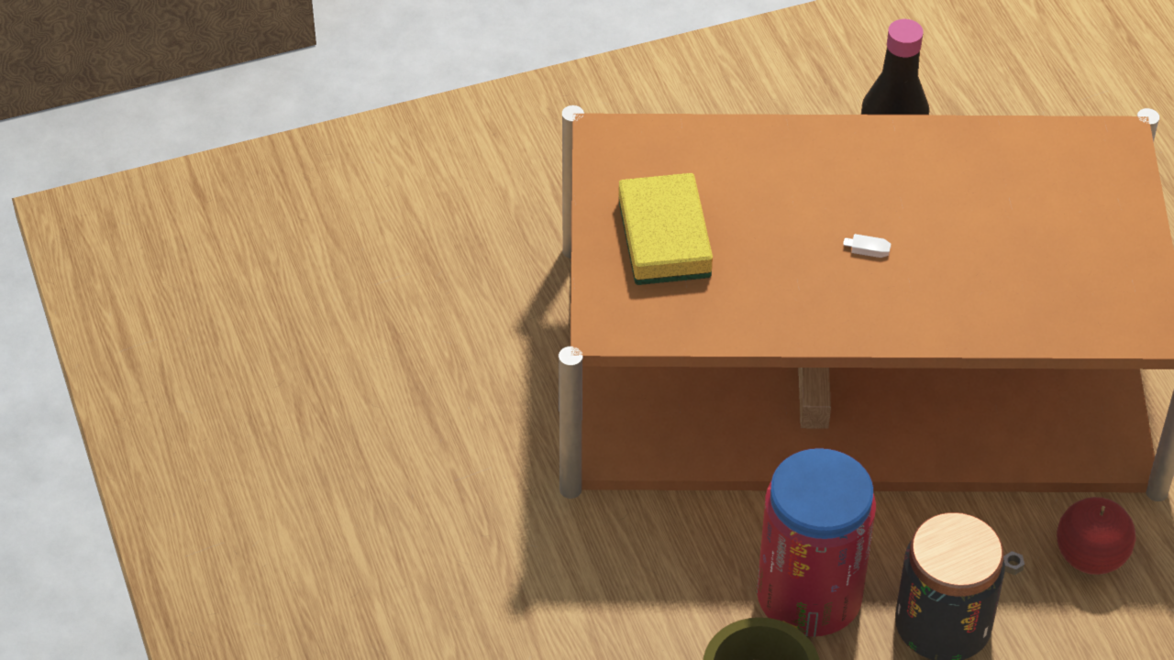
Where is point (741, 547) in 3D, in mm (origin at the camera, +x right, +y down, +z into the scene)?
(129, 182, 2210)

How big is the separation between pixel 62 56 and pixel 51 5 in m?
0.089

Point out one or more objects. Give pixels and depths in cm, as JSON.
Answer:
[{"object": "block", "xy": [814, 397], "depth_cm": 225.8}]

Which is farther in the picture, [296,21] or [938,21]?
[296,21]

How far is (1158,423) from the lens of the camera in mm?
2297

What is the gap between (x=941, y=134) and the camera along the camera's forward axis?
2.275 meters

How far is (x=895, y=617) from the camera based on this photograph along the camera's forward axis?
215.3 centimetres

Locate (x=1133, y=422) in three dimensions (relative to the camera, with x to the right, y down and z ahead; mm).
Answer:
(470, 79, 2281)

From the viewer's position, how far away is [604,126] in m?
2.280

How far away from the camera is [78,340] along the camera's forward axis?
2.353 metres

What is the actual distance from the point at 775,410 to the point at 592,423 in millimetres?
159

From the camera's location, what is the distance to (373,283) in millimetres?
2398

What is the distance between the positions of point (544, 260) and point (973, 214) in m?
0.416

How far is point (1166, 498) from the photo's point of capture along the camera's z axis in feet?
7.363

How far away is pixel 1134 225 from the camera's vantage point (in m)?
2.207

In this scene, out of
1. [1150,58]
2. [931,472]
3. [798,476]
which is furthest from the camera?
[1150,58]

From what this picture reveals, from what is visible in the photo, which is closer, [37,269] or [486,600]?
[486,600]
